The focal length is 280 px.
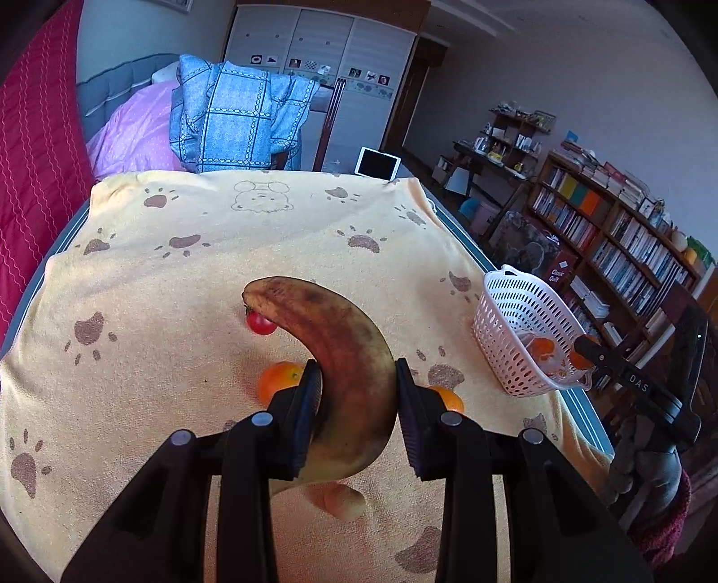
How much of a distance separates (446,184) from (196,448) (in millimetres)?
3497

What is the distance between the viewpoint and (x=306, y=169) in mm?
1547

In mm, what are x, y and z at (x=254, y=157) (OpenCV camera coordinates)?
(-249, -341, 584)

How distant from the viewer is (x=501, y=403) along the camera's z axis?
0.251 m

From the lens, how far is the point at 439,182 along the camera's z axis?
322.3cm

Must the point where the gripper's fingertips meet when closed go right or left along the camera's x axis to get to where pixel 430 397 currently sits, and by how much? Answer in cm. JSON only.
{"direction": "right", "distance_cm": 2.7}

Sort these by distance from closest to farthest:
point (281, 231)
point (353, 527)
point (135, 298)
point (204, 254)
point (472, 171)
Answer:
1. point (353, 527)
2. point (135, 298)
3. point (204, 254)
4. point (281, 231)
5. point (472, 171)

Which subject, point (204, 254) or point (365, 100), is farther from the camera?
point (365, 100)

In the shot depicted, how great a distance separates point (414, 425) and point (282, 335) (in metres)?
0.187

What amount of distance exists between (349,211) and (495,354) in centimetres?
30.6

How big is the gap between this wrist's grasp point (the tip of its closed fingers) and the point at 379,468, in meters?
0.108

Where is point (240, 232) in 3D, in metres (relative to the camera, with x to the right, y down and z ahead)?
(-0.147, -0.081, 0.325)

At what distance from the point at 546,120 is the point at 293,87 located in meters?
2.610

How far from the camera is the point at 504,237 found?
1.908 m

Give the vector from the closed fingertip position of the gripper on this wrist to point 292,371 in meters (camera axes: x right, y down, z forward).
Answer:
(-0.044, 0.017, 0.052)

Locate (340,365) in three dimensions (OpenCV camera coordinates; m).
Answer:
(-0.006, 0.027, 0.107)

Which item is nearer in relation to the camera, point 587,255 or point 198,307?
point 198,307

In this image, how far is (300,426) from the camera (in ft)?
0.246

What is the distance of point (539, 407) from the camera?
256 millimetres

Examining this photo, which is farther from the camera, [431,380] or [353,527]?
[431,380]

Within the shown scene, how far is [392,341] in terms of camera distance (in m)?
0.277

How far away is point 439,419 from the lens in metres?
0.078

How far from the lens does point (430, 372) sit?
0.260m

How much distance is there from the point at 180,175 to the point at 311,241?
11.22 inches

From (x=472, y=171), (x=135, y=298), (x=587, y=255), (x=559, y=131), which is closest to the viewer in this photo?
(x=135, y=298)

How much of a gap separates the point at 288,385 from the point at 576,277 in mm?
2128

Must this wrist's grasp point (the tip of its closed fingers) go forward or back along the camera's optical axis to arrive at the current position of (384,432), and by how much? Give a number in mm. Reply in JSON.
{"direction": "back", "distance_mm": 34}
